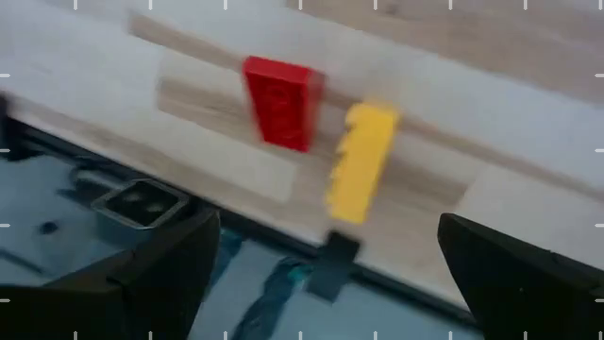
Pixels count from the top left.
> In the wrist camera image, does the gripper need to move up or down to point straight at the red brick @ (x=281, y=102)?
up
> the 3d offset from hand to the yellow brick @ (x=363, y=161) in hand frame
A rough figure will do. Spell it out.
right: twenty-one millimetres, up: five millimetres, forward: fifty-four millimetres
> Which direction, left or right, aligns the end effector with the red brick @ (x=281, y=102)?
left
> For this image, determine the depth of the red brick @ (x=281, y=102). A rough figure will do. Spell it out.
one hundred fifty-three millimetres
